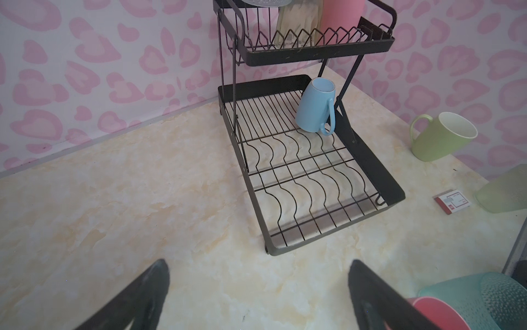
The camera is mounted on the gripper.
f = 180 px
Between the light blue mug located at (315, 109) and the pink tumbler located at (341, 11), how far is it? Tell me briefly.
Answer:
roughly 17.4 centimeters
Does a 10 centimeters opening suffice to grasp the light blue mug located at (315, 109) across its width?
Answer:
yes
